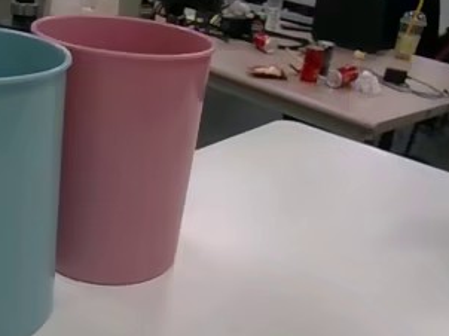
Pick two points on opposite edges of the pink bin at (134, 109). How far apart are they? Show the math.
Actual span ≈ 26.5 cm
Opposite edges: (83, 279), (126, 18)
Apparent span = √((126 − 83)² + (279 − 18)²) = 265 px
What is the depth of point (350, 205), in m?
0.798
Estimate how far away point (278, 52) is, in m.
2.109
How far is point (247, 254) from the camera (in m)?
0.654
